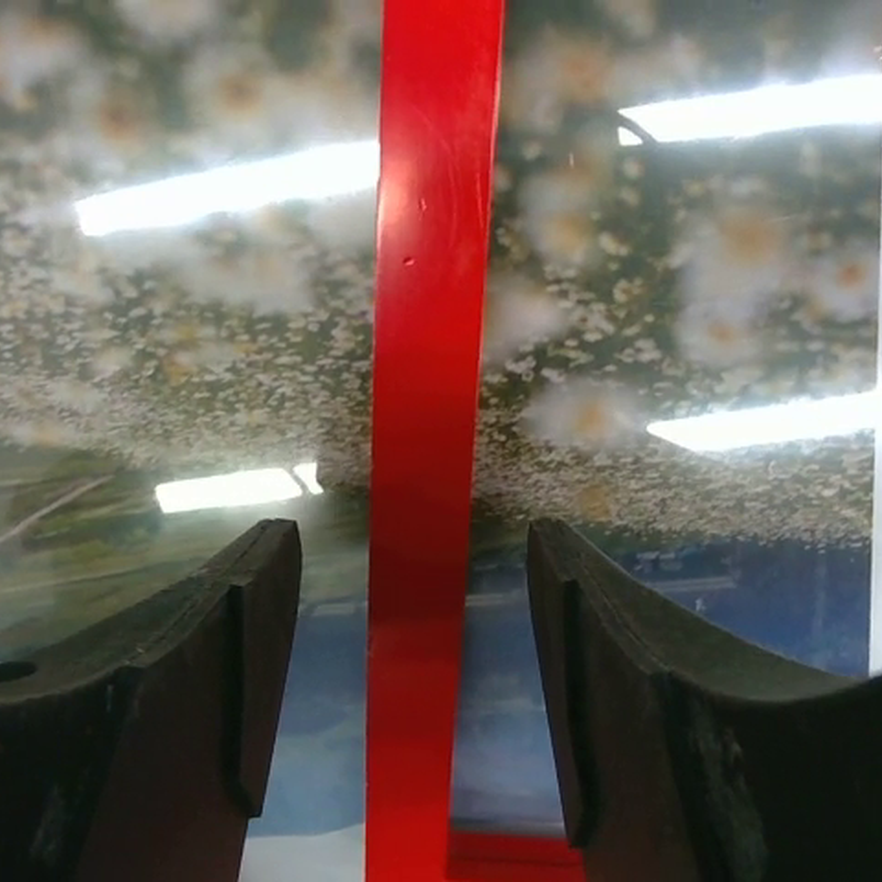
Q1. What is the projected distance from the fingertips to the red bar seen at (441, 45) along the approach direction?
A1. 5 centimetres.

Q2. Is the pointing axis of your fingers within 3.6 centimetres of the red bar seen at (441, 45)? (Y/N)
A2. N.

